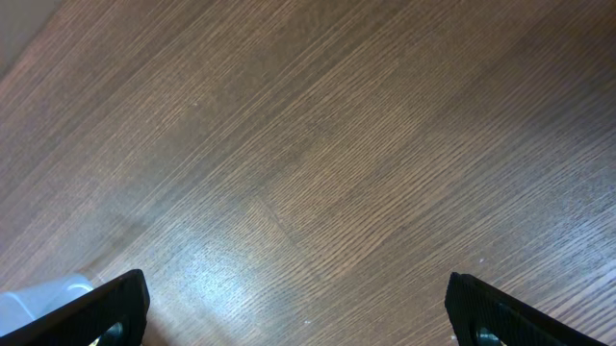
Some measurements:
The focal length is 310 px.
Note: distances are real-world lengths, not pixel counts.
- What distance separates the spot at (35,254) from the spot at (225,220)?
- Approximately 22.3cm.
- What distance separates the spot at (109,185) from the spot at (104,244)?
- Approximately 6.0cm.
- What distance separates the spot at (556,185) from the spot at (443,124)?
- Approximately 9.6cm.
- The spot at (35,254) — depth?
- The camera is 33.0cm from the spot at (35,254).
